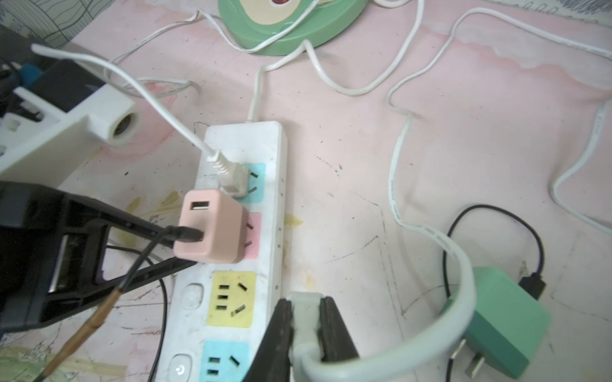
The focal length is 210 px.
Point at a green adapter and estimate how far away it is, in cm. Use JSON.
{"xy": [511, 320], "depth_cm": 13.1}
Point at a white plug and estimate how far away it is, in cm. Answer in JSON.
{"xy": [232, 173], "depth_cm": 16.7}
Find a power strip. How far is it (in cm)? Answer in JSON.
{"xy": [226, 297], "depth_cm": 16.0}
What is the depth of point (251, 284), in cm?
15.8
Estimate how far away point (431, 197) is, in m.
0.19
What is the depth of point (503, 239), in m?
0.17
